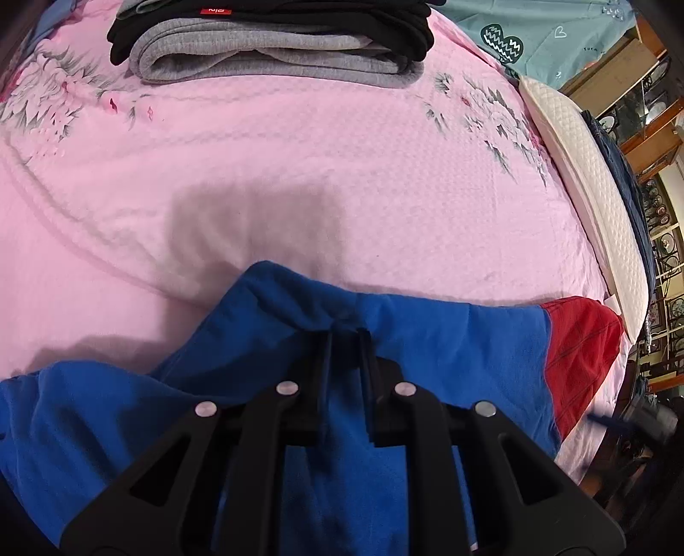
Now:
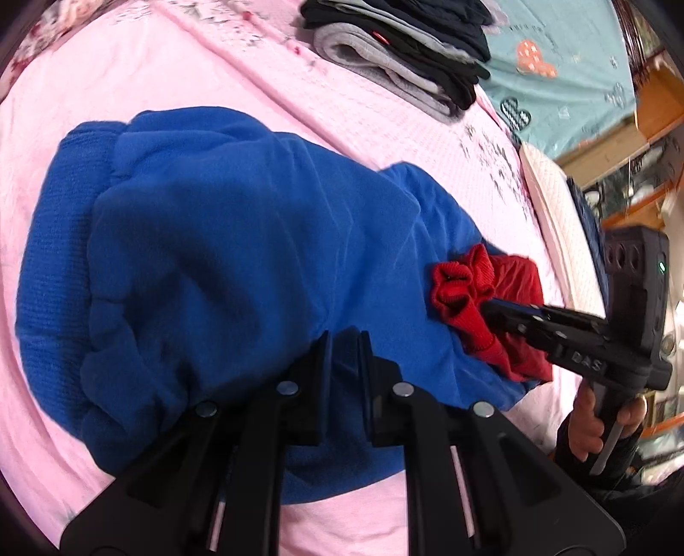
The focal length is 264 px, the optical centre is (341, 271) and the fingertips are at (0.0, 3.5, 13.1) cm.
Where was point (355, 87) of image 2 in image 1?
[205, 110]
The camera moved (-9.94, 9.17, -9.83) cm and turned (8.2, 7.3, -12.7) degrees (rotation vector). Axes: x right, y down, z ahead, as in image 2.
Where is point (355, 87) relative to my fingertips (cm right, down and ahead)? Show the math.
Same point in image 1: (205, 110)
Lens distortion: too large to triangulate
Depth by eye: about 23.4 cm
Right of the camera: about 1.5 cm
Down from the camera: about -19.8 cm
From the fingertips = (right, down, depth) - fingertips = (1.5, -19.8, 23.4) - (0.0, 3.5, 13.1) = (1.5, -23.3, 10.3) cm
Is that point where the fingertips would close? no
